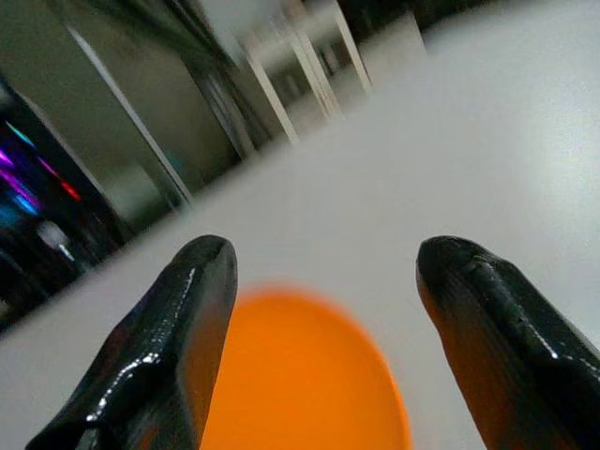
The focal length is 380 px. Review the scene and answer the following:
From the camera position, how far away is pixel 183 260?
0.261 ft

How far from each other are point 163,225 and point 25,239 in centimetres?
46.5

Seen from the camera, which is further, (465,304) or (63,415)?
(465,304)

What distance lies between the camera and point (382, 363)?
17.5cm

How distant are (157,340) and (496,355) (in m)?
0.057

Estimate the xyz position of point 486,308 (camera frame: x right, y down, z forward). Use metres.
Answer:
(0.034, 0.016, 0.068)

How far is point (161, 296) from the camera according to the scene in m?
0.068

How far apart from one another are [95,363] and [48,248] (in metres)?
0.994

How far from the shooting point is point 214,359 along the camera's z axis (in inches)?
3.18

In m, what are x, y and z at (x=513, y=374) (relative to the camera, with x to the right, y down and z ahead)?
(0.035, 0.025, 0.062)

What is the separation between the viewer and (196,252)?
0.083 metres

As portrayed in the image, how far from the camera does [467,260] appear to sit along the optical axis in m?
0.079

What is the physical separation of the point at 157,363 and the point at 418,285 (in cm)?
7.2

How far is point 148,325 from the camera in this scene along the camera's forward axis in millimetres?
62

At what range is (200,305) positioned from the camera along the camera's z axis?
69 mm
